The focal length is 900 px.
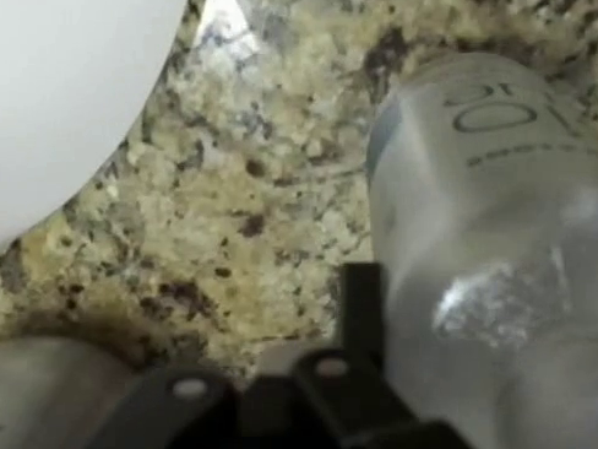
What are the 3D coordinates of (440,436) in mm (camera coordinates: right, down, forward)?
(16, 23, 99)

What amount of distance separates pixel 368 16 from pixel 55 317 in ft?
0.494

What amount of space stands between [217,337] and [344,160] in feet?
0.260

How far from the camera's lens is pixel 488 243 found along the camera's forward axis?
0.135 metres

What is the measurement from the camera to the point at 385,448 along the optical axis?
9.6 centimetres

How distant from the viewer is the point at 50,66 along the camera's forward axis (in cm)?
29.0

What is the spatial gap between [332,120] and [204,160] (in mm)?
44

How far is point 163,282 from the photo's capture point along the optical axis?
30.9cm

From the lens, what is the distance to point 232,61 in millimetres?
277

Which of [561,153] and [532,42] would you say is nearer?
[561,153]

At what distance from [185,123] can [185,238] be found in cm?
3.9

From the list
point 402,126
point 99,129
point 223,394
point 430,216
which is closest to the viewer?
point 223,394

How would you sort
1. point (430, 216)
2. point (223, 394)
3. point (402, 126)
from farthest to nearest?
point (402, 126)
point (430, 216)
point (223, 394)

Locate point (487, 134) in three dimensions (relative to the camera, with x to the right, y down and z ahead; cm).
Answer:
(3.6, -1.7, 16.8)

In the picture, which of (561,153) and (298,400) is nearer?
(298,400)

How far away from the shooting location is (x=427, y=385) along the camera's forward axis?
0.134 meters

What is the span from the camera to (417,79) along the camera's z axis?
0.227 metres

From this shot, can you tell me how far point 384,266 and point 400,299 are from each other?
0.016 m

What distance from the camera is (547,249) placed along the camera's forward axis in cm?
13.3

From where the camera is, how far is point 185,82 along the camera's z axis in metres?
0.282

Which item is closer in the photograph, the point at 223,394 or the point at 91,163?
the point at 223,394

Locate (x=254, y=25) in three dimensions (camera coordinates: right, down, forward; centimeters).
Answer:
(-1.3, -6.0, 27.2)

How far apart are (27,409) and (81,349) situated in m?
0.044
